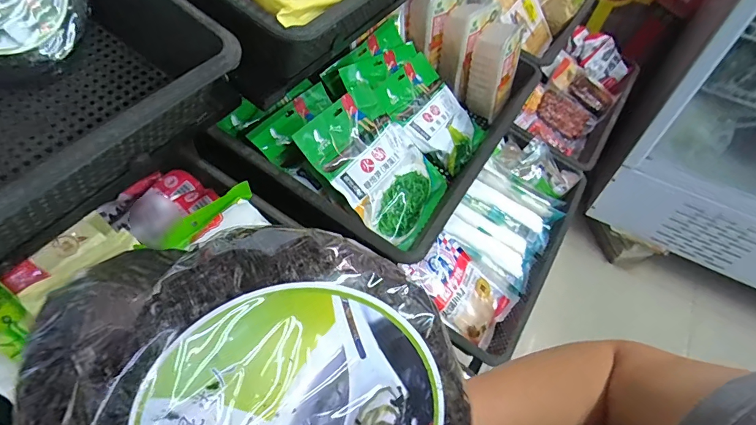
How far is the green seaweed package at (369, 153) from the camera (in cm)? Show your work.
Edge pixels: (324, 110), (423, 228)
Physical size ~ 23.7 cm
Apparent size = sqrt((423 - 324)**2 + (228 - 110)**2) = 154 px
Focal length ~ 420 px
Distance = focal length * physical size / apparent size = 420 * 23.7 / 154 = 64.6 cm
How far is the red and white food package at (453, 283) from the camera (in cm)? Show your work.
Edge pixels: (401, 266), (489, 344)
Physical size ~ 23.6 cm
Apparent size = sqrt((489 - 401)**2 + (344 - 266)**2) = 118 px
Distance = focal length * physical size / apparent size = 420 * 23.6 / 118 = 84.0 cm
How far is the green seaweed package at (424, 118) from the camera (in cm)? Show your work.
Edge pixels: (394, 73), (466, 163)
Physical size ~ 22.2 cm
Apparent size = sqrt((466 - 394)**2 + (163 - 73)**2) = 115 px
Distance = focal length * physical size / apparent size = 420 * 22.2 / 115 = 81.1 cm
